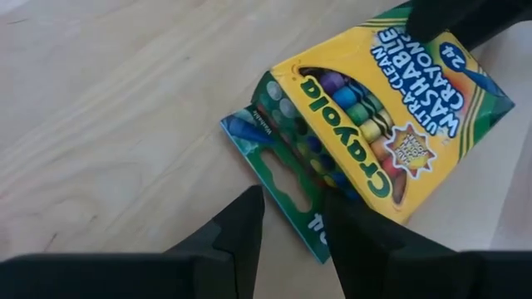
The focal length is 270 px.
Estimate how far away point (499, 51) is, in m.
0.171
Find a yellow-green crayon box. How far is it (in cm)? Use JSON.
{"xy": [397, 100], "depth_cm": 11.1}
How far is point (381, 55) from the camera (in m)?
0.116
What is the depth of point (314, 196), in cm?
11.5
